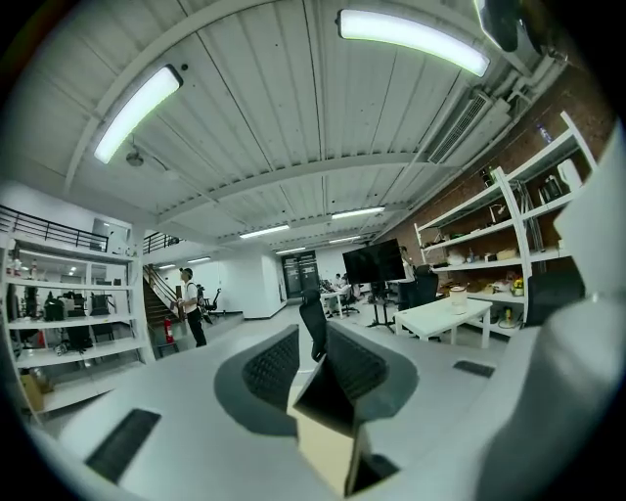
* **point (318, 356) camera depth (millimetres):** 1408
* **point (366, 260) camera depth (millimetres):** 2935
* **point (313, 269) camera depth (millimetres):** 4965
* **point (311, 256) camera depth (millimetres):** 5024
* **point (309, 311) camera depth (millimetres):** 1586
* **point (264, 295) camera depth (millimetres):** 4794
